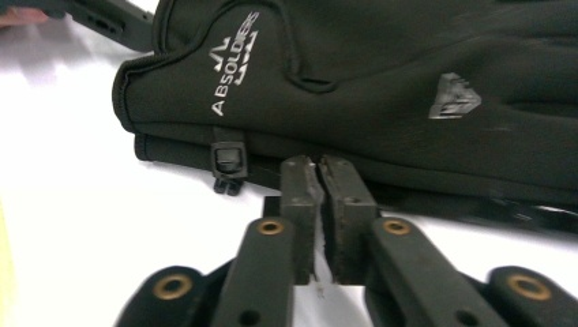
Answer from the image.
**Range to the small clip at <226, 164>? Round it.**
approx. 11 cm

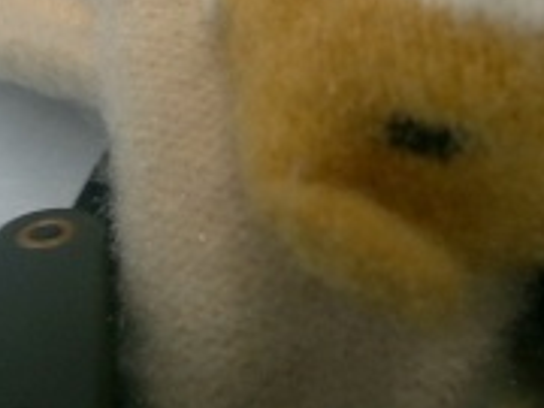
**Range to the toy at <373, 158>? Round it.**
approx. 6 cm

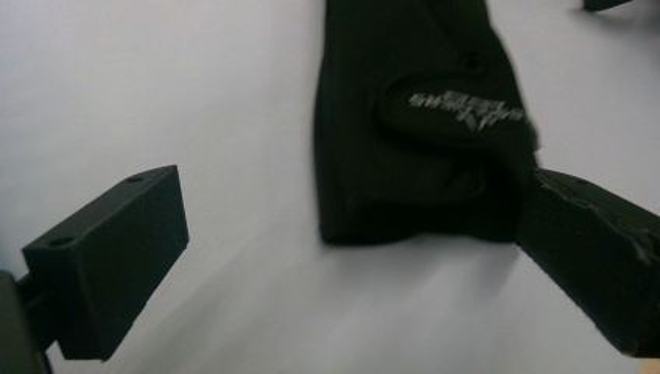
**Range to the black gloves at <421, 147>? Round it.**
approx. 12 cm

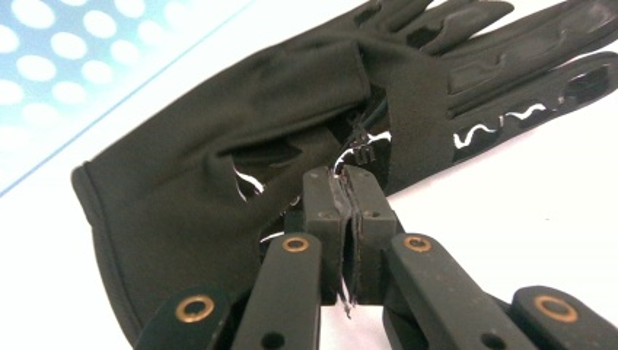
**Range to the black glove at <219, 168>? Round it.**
approx. 11 cm

